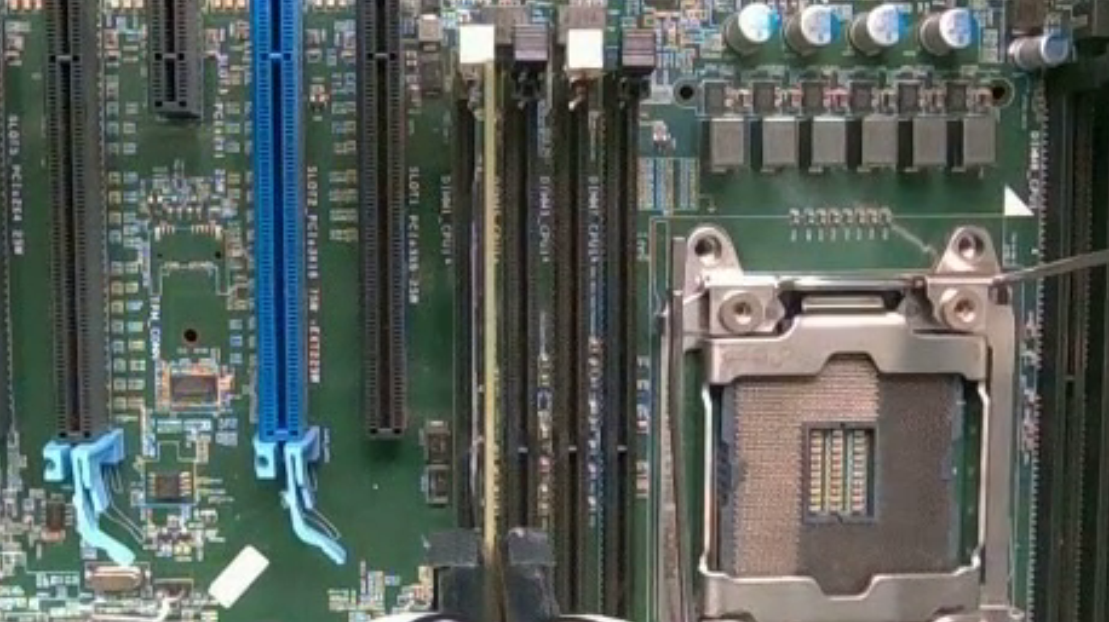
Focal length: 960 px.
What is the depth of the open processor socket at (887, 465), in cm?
20.8
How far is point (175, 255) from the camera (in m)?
0.197
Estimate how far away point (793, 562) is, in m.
0.200
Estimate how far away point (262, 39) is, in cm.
18.7
